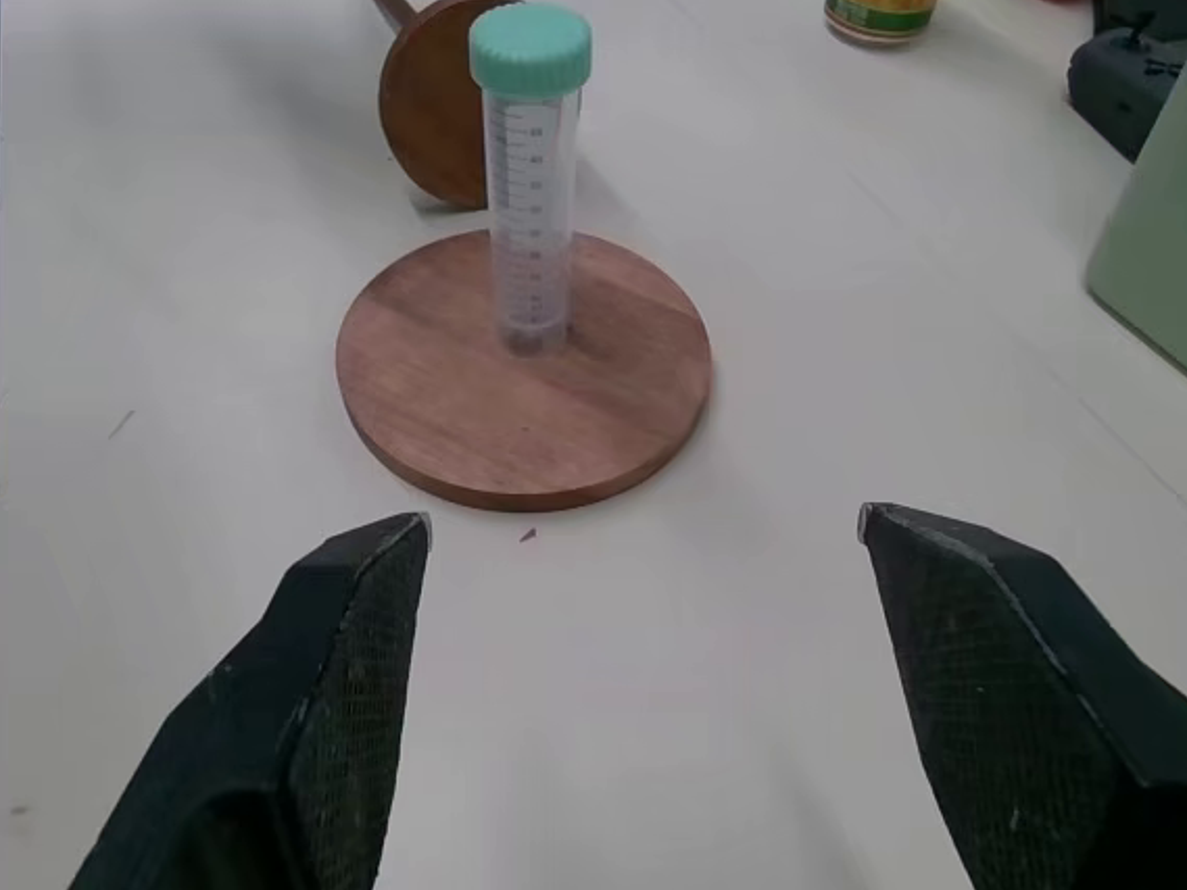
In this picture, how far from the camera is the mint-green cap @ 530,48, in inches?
8.5 in
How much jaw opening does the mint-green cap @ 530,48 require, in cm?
3.3 cm
